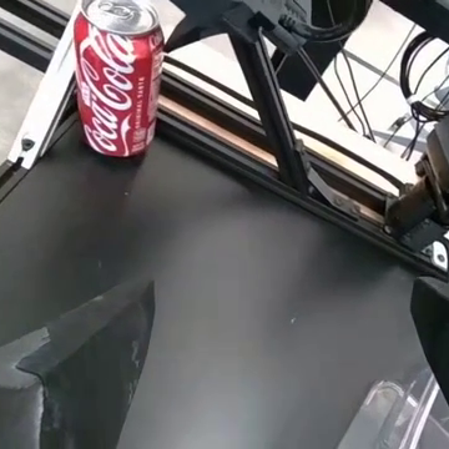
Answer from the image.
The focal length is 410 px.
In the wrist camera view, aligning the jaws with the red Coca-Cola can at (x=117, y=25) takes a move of 9.8 cm to the left and 8.9 cm up.
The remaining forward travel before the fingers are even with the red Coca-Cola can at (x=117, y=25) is 21.6 cm.
